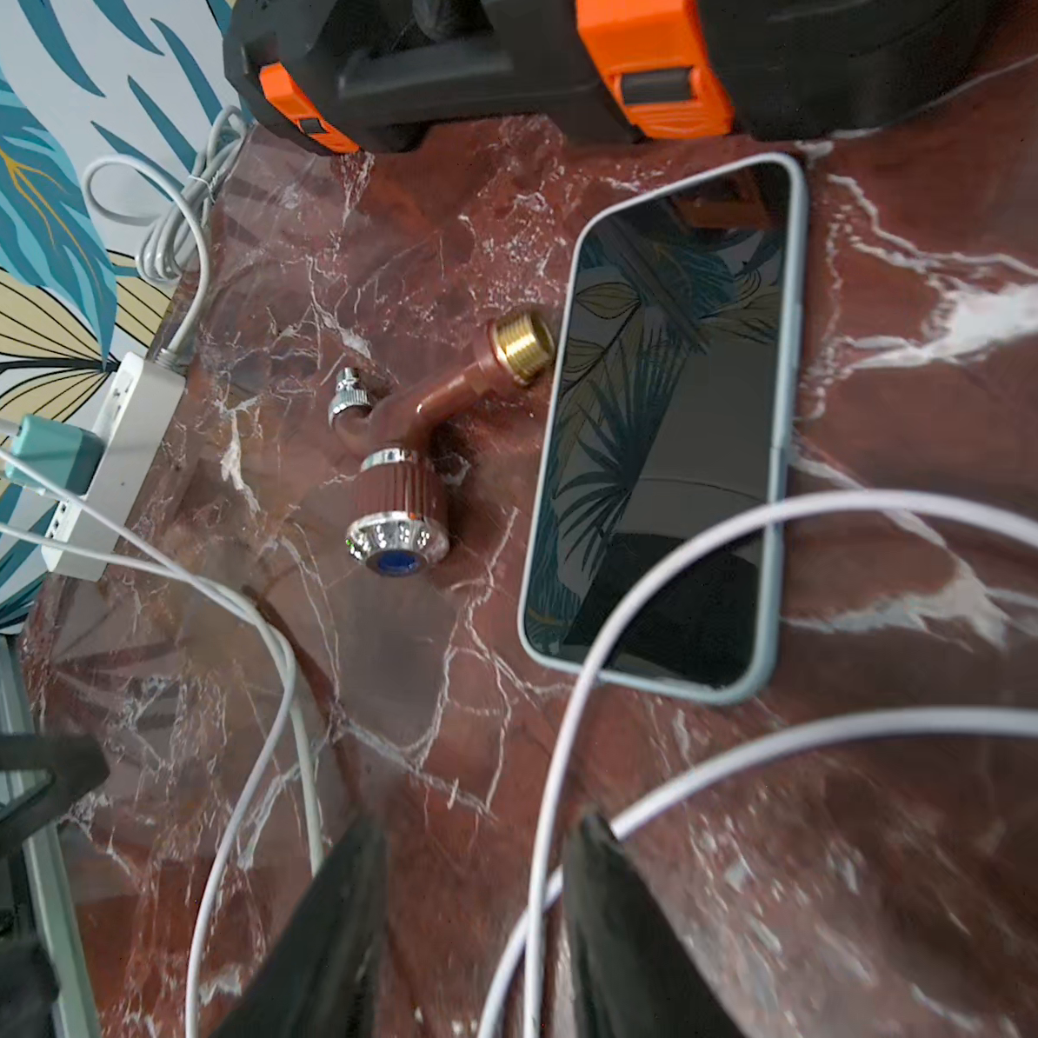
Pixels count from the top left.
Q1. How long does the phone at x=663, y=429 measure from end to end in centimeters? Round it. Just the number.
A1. 15

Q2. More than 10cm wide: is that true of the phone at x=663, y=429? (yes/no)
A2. No.

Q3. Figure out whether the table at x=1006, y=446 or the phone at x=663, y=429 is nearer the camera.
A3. table

